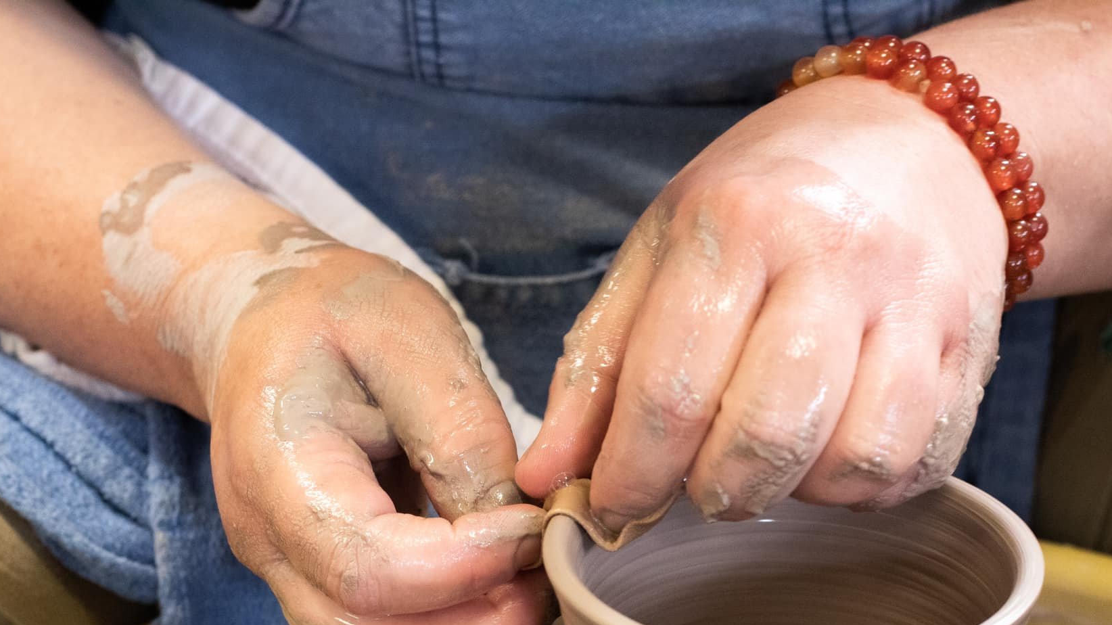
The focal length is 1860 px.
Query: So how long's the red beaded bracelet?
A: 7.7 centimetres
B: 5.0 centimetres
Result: A
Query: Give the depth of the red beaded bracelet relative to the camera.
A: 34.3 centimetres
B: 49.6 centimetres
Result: B
